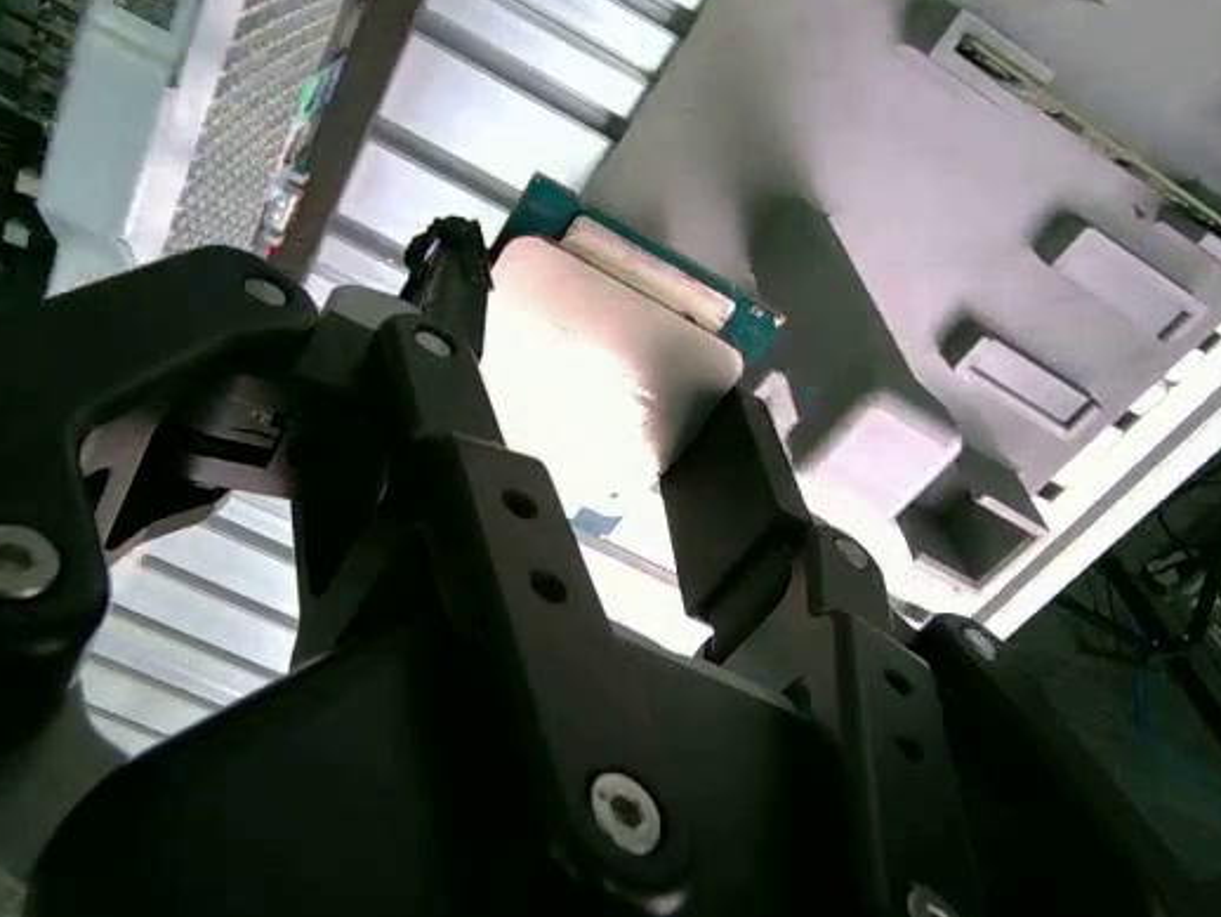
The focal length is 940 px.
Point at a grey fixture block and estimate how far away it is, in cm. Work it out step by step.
Location: (1118, 276)
Edges: (1050, 230), (1189, 328)
Span in pixels = sqrt((1189 - 1050)**2 + (328 - 230)**2) = 170 px
Physical span ~ 6.0 cm
Depth = focal length * physical span / span in pixels = 940 * 6.0 / 170 = 33.2 cm
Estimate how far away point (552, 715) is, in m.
0.07
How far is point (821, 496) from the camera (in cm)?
21.5
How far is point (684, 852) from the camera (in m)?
0.06
